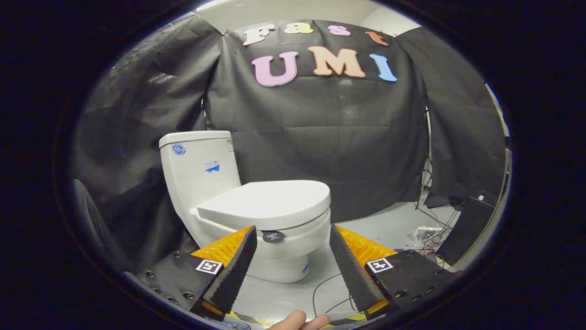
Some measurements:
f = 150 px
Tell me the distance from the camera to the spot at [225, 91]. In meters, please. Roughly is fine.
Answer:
0.76
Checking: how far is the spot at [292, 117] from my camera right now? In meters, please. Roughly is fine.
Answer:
0.76
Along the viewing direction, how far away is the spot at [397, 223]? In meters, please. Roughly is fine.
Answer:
0.78
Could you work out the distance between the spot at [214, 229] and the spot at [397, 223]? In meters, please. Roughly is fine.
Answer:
1.03
